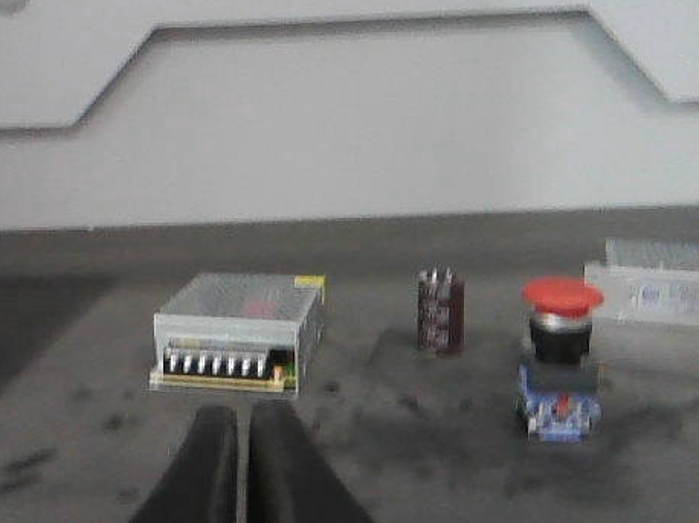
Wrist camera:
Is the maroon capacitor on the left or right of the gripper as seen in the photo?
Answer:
right
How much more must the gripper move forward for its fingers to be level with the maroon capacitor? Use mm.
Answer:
357 mm
